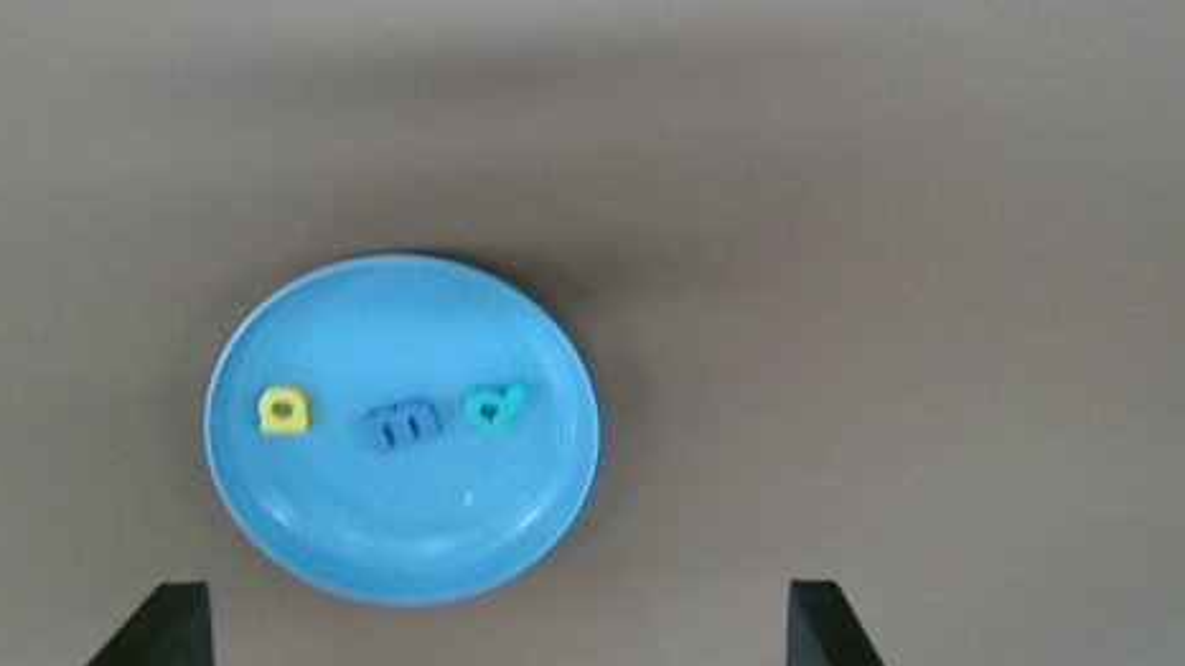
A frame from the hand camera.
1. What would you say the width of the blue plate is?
about 198 mm
